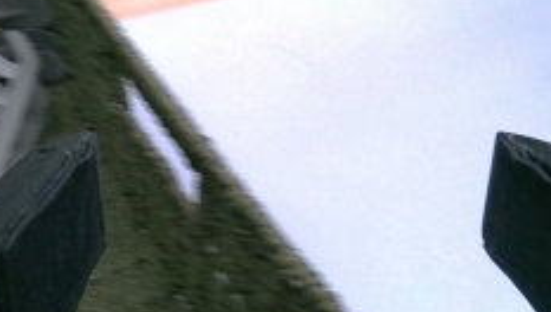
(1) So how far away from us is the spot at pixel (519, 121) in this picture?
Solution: Looks like 413 mm.
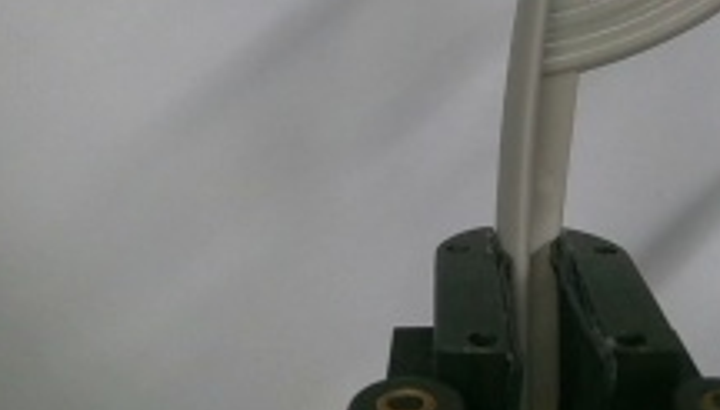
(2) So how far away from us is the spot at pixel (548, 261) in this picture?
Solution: Looks like 90 mm.
